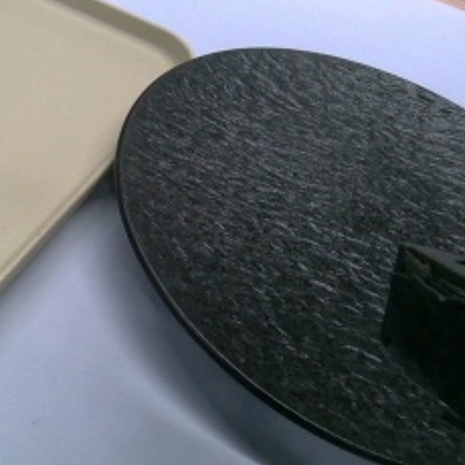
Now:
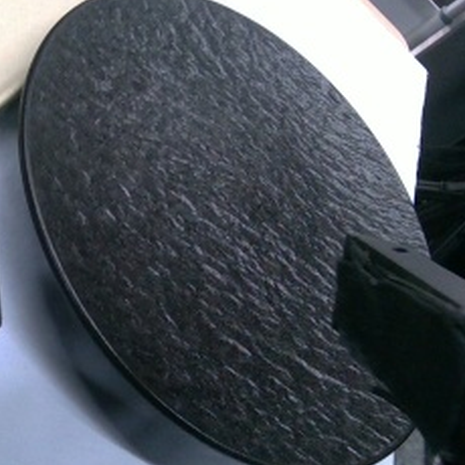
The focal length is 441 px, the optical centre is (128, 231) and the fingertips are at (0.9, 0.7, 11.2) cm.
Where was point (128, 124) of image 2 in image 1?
[212, 169]
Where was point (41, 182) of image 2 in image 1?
[140, 227]
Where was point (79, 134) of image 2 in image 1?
[169, 184]
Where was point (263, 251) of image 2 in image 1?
[377, 259]
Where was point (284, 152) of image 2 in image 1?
[380, 162]
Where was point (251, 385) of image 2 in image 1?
[388, 390]
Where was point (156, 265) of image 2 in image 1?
[260, 285]
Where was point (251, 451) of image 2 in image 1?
[396, 454]
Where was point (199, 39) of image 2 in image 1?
[266, 83]
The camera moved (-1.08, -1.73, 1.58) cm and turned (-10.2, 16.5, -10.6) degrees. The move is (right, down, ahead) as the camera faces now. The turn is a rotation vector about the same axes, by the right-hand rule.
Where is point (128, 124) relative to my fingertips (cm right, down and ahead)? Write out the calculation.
Same point in image 1: (212, 169)
Lens distortion: small
Without the rotation = (212, 169) rotated by (10.2, -16.5, 10.6) degrees = (103, 93)
Shift in y = 93 - 124 = -31 px
Pixels from centre = 93 - 231 = -138 px
Depth = (focal length * move down - pixels from centre * move ahead) / shift = (441 * (-1.73) - (-138) * 1.58) / (-31) = (-762.93 - (-218.04)) / (-31) = -544.89 / (-31) = 17.6 cm
Right of the camera = (x - centre x) * depth / focal length = (128 - 128) * 17.6 / 441 = 0.0 cm
Down from the camera = (y - centre y) * depth / focal length = (124 - 231) * 17.6 / 441 = -4.3 cm
Offset = (right, down, depth) - fingertips = (0.0, -4.3, 17.6) - (0.9, 0.7, 11.2) = (-0.9, -5.0, 6.4) cm
If I closed now, would that point be between the fingertips? no
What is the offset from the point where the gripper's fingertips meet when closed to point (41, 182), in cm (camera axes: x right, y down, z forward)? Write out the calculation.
Same point in image 1: (140, 227)
Lens distortion: small
Without the rotation = (140, 227) rotated by (10.2, -16.5, 10.6) degrees = (18, 136)
Shift in y = 136 - 182 = -46 px
Pixels from centre = 136 - 231 = -95 px
Depth = (focal length * move down - pixels from centre * move ahead) / shift = (441 * (-1.73) - (-95) * 1.58) / (-46) = (-762.93 - (-150.1)) / (-46) = -612.83 / (-46) = 13.3 cm
Right of the camera = (x - centre x) * depth / focal length = (41 - 128) * 13.3 / 441 = -2.6 cm
Down from the camera = (y - centre y) * depth / focal length = (182 - 231) * 13.3 / 441 = -1.5 cm
Offset = (right, down, depth) - fingertips = (-2.6, -1.5, 13.3) - (0.9, 0.7, 11.2) = (-3.5, -2.2, 2.1) cm
If I closed now, would that point be between the fingertips? no
